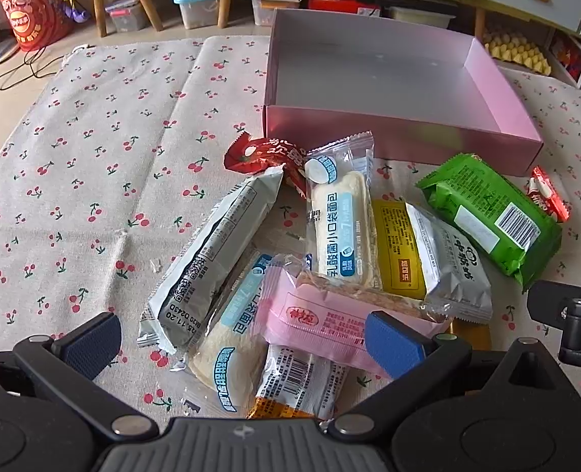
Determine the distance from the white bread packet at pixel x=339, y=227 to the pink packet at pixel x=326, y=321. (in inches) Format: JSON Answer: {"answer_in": 2.4}
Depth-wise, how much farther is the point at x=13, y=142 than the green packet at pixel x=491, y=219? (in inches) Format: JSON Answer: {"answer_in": 2.3}
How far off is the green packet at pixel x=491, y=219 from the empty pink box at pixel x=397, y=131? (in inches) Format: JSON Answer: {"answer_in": 3.9}
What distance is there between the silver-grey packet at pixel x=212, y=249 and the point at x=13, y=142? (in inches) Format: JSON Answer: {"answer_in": 12.2}
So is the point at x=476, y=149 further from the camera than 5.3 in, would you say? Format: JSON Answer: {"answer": true}
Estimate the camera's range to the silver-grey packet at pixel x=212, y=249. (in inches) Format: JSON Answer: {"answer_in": 6.8}
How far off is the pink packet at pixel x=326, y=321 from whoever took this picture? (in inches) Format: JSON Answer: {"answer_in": 5.6}
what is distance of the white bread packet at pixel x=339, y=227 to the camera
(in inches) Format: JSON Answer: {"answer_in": 7.2}
